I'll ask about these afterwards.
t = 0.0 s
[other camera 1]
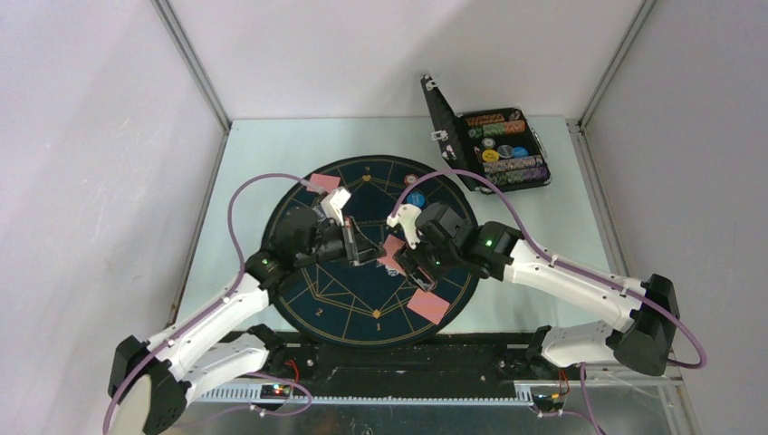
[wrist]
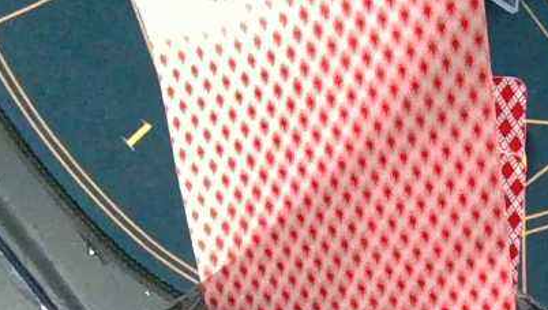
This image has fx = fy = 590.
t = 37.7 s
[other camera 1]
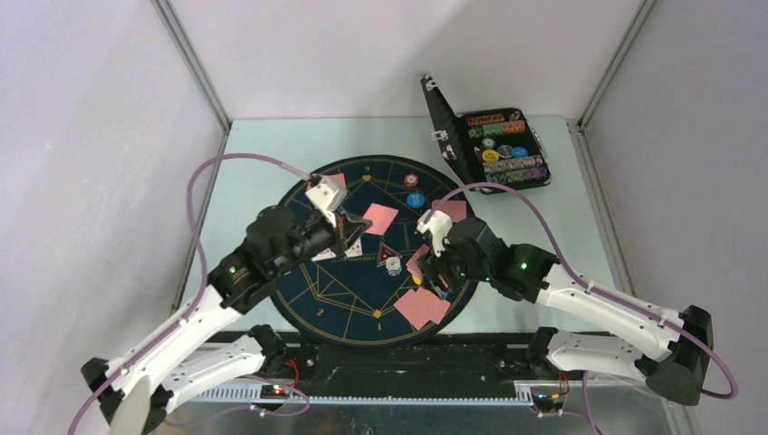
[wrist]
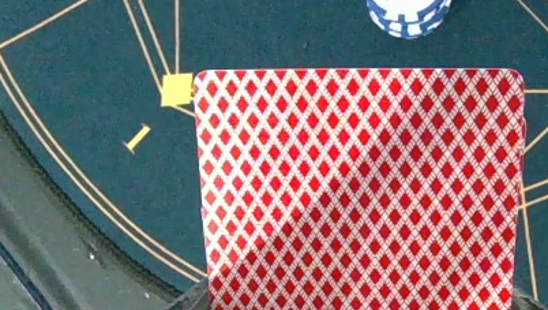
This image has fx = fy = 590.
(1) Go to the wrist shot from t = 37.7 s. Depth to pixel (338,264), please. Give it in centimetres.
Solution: Around 11.6 centimeters.
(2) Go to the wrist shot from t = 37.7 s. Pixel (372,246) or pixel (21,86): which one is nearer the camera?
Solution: Pretty sure it's pixel (372,246).
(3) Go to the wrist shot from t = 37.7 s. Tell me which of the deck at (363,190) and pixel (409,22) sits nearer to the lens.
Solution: The deck at (363,190), I think.
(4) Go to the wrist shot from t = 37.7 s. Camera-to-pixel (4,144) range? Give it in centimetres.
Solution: I'd say 33.8 centimeters.
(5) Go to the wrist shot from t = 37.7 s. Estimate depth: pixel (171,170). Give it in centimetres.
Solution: Around 31.6 centimeters.
